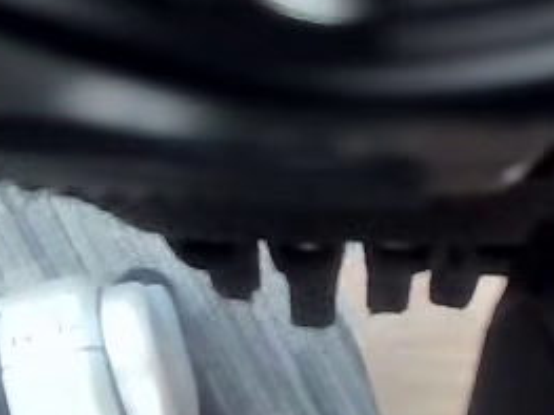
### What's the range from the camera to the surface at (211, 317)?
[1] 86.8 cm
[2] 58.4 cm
2

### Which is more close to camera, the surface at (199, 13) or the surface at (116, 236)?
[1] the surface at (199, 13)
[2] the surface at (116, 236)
1

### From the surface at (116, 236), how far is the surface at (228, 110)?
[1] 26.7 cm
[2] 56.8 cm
2

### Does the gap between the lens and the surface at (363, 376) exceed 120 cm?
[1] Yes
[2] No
2

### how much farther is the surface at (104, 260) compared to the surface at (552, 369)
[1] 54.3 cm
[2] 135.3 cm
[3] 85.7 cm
1

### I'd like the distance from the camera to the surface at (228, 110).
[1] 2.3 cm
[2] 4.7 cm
2

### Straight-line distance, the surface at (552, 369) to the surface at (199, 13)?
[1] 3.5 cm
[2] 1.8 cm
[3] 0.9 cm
1

